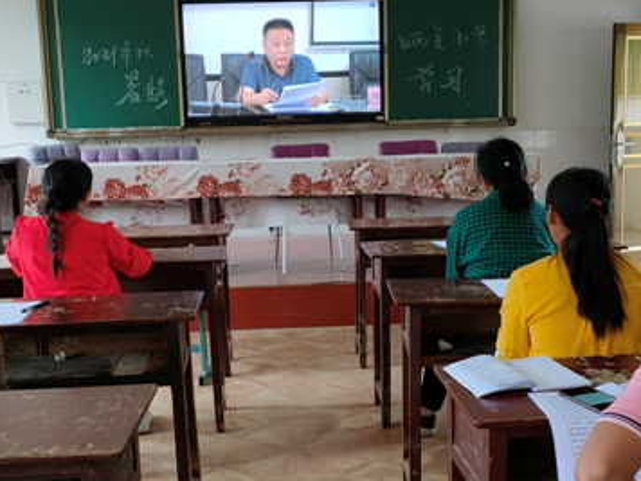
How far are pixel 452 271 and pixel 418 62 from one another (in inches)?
179

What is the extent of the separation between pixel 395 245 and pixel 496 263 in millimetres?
696

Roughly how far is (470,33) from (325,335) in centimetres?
372

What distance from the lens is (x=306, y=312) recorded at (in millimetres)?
4811

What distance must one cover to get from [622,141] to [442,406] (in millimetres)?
4415

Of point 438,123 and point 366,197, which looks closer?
point 366,197

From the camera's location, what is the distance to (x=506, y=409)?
1.36 m

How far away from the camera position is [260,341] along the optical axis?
436 cm

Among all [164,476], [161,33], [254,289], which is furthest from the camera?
[161,33]

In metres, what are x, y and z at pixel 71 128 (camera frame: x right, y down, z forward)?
(-2.23, -0.99, 6.96)

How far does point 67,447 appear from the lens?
1.26 m

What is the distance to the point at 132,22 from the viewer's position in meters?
6.86

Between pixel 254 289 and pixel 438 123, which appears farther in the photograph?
pixel 438 123

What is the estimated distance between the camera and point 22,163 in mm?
6831

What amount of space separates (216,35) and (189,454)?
5.19 m

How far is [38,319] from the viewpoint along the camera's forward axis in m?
2.21

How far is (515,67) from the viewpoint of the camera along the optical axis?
7001 millimetres

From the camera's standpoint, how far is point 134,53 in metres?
6.89

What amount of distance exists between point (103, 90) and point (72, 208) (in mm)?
4491

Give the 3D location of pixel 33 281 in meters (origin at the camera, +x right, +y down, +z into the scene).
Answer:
(-1.03, 0.15, 2.80)

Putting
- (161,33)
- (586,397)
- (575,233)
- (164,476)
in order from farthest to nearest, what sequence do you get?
1. (161,33)
2. (164,476)
3. (575,233)
4. (586,397)

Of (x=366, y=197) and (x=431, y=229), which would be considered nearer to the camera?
(x=431, y=229)

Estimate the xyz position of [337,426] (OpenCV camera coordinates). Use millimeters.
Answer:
(68, 745, 3116)
